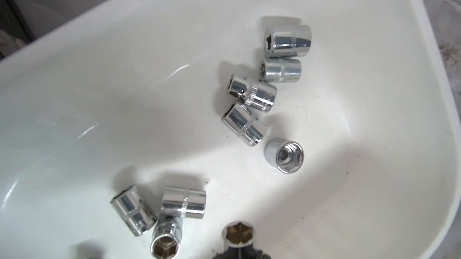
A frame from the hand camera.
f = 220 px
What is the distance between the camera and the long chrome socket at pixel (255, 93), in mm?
It's about 130 mm away.

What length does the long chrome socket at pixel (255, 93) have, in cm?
I'd say 2.9 cm.

